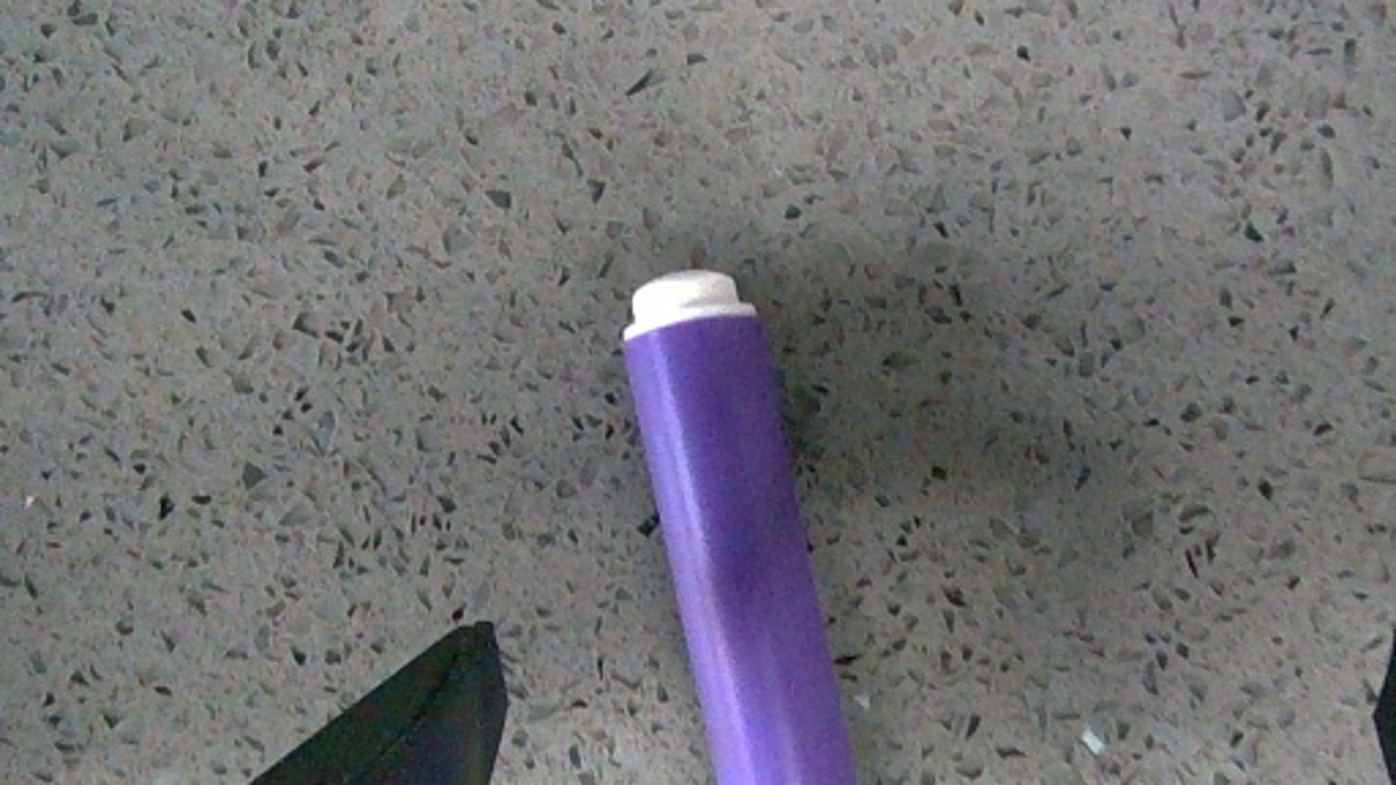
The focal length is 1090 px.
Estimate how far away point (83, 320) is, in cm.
13.3
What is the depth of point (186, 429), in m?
0.132
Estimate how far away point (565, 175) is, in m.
0.134
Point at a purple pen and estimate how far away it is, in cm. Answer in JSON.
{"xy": [702, 369], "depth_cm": 11.9}
